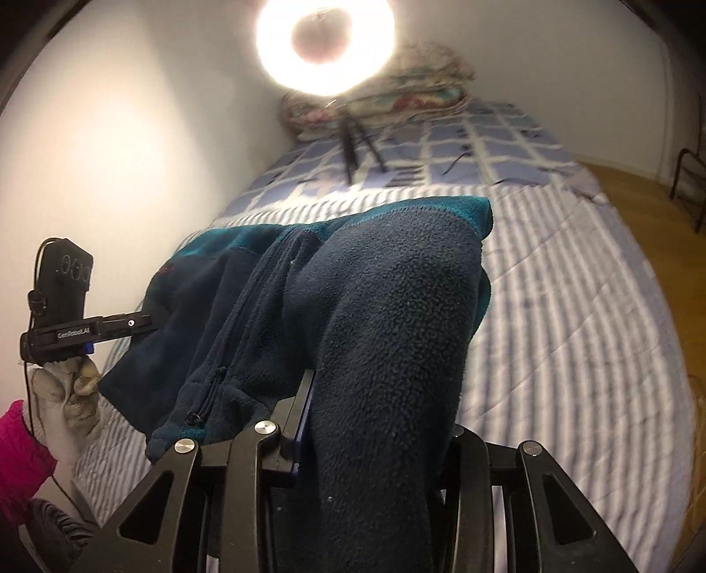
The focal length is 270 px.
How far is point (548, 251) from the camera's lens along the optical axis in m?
0.304

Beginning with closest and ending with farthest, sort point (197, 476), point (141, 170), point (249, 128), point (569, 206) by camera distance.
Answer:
point (197, 476), point (569, 206), point (141, 170), point (249, 128)

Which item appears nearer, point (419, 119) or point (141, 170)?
point (141, 170)

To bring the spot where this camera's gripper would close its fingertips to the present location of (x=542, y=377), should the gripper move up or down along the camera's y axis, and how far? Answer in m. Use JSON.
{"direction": "down", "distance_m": 0.041}

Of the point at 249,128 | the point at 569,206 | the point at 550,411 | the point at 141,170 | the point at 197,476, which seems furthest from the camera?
the point at 249,128

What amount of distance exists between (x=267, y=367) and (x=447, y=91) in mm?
1083

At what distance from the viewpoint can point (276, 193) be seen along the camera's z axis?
0.709 m

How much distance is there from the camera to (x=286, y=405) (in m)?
0.087

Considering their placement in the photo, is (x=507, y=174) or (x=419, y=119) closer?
(x=507, y=174)

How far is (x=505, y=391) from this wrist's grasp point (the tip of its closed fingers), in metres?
0.179

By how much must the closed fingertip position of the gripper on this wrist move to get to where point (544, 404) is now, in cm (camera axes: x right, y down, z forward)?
(18.6, 6.5, 6.7)

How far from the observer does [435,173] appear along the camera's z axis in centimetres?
52.3

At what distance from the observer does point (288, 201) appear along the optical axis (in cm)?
63.8

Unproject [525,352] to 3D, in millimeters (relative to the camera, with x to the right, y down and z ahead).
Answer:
(182, 55, 236)

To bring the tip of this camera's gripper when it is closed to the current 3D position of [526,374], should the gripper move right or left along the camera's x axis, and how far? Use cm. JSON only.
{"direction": "right", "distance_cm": 17.5}

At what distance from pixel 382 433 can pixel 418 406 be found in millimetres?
12

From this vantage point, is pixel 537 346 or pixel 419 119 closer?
pixel 537 346

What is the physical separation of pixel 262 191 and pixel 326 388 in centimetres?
83.9

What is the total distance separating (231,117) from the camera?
73.2 centimetres

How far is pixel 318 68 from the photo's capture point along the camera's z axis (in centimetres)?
45.9

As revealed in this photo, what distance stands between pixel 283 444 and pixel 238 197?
0.941 m

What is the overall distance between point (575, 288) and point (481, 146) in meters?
0.514

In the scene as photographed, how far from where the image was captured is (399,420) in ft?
0.209

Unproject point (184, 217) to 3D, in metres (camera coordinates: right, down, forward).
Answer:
(-0.497, -0.248, 0.676)

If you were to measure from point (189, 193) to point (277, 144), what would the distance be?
1.555ft

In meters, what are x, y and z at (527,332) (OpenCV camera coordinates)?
(0.192, 0.035, 0.248)

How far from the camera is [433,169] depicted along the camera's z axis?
0.538 meters
